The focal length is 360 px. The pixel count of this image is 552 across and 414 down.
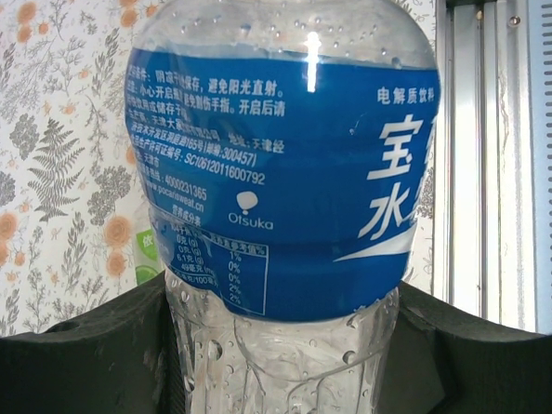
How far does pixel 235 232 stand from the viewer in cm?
6.3

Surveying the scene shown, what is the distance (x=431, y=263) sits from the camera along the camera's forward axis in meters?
0.361

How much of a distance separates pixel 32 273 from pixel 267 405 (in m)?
0.535

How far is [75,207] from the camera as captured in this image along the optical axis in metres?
0.497

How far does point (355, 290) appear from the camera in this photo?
0.227ft

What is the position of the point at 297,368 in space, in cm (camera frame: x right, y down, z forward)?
(0.5, 3.4, 7.5)

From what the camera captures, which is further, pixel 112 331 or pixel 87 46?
pixel 87 46

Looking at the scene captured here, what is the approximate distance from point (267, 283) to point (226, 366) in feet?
0.094

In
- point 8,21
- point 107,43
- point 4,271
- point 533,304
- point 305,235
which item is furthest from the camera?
point 8,21

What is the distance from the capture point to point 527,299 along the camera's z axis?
33.3 centimetres

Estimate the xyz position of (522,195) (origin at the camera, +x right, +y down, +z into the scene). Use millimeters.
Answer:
(241, -11, 351)

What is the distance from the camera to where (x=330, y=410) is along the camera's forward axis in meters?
0.080

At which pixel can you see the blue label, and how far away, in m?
(281, 176), 0.058 m

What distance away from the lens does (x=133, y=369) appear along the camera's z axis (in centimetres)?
7.4

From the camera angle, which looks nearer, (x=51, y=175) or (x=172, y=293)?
(x=172, y=293)

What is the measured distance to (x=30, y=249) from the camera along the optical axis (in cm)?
50.4

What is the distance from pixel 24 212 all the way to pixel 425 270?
53.9 cm

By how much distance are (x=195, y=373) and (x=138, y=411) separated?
1.6cm
